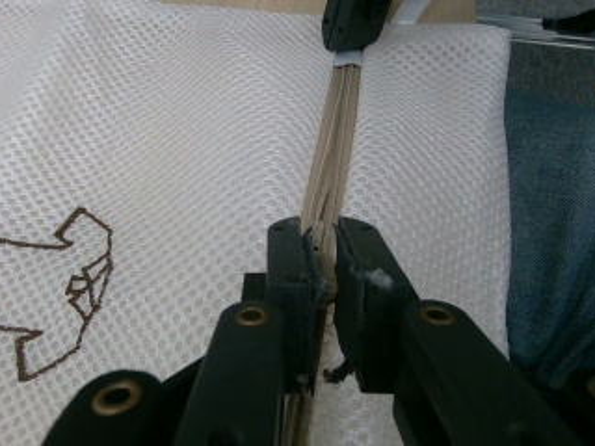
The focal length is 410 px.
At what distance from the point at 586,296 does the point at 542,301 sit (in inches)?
0.81

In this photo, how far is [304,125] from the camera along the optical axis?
17.1 cm

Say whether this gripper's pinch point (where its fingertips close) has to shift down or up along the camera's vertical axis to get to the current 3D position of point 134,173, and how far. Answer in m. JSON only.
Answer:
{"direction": "up", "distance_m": 0.028}

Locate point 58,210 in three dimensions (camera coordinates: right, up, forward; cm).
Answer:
(-9.4, 0.5, 15.5)

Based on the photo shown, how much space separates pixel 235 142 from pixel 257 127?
0.46 inches

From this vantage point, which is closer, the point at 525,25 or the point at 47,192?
the point at 47,192

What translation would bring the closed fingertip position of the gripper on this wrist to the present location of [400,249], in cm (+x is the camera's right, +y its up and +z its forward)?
(3.0, -0.2, 3.0)

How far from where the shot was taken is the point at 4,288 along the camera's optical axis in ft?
0.462

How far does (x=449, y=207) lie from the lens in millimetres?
150

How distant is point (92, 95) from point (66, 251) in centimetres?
7.5

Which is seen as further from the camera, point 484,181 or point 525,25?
point 525,25

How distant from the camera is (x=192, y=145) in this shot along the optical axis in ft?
0.558

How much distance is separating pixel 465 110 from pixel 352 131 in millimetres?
48

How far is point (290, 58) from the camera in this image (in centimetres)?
18.8

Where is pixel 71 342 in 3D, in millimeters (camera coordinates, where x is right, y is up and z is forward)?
(-77, -41, 135)

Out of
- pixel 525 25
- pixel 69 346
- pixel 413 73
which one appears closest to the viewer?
pixel 69 346

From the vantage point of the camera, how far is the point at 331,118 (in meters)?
0.171

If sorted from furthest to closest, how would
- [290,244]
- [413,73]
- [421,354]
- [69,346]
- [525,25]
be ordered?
[525,25] > [413,73] > [69,346] > [290,244] > [421,354]

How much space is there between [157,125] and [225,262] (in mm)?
72

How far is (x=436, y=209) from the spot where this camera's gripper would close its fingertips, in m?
0.058

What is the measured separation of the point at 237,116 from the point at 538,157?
163 millimetres

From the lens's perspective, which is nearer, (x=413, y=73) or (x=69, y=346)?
(x=69, y=346)

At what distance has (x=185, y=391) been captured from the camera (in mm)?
65

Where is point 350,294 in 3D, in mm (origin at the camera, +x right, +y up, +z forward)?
(11, -15, 84)

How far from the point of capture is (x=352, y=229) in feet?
0.320

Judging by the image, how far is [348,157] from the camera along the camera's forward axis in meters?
0.160

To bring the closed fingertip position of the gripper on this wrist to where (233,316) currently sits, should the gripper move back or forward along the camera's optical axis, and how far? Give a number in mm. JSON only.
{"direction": "back", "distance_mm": 42}
